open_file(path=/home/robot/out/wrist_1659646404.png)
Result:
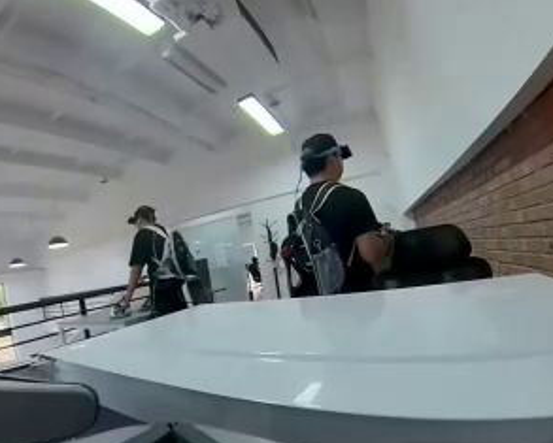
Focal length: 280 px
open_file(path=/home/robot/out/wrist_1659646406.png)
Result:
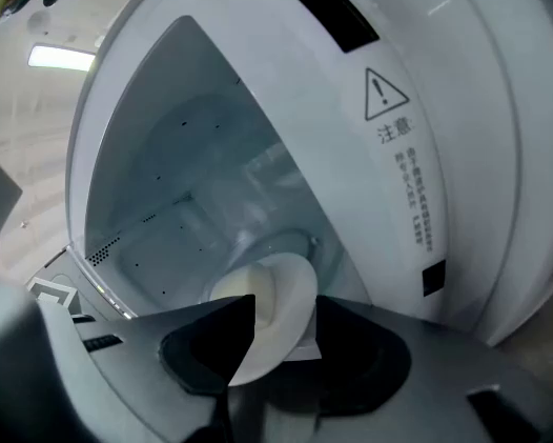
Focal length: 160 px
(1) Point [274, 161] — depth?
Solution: Around 0.29 m.
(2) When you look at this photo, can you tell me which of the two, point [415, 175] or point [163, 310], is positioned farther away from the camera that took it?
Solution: Point [163, 310].
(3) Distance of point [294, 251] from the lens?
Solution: Around 0.21 m.
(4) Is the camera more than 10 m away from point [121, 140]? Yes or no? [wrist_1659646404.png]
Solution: No.
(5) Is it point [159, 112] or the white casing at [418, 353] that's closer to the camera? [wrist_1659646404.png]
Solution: The white casing at [418, 353].
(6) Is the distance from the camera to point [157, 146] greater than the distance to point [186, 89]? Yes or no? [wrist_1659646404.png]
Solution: Yes.
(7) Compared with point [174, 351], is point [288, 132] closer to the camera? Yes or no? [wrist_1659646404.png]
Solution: No.
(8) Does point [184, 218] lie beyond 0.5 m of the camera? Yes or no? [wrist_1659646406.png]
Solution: No.
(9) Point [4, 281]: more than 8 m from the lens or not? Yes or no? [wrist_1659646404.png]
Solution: No.
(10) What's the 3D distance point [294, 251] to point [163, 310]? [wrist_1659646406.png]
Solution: Around 0.23 m.
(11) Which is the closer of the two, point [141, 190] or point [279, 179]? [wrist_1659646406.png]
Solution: Point [141, 190].
